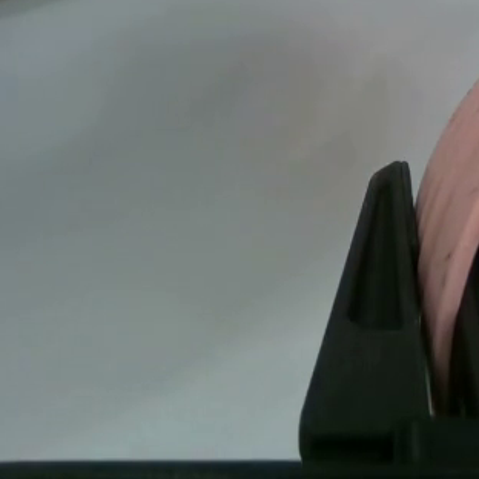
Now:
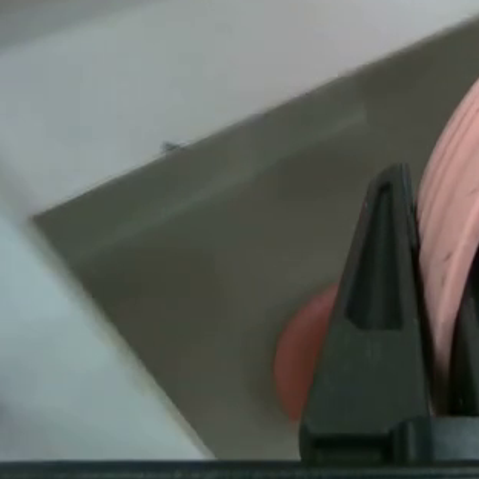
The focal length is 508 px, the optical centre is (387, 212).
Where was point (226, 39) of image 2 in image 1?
out of view
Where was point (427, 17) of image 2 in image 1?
out of view
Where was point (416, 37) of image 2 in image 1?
out of view
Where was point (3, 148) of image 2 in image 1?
out of view
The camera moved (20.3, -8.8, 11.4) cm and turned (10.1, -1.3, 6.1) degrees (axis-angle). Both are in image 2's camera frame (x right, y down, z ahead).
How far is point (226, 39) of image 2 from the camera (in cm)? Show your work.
In image 1: out of view, so can't triangulate
Depth by eye ≈ 14.6 cm
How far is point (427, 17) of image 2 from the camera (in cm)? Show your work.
In image 1: out of view, so can't triangulate
Depth by eye ≈ 18.7 cm
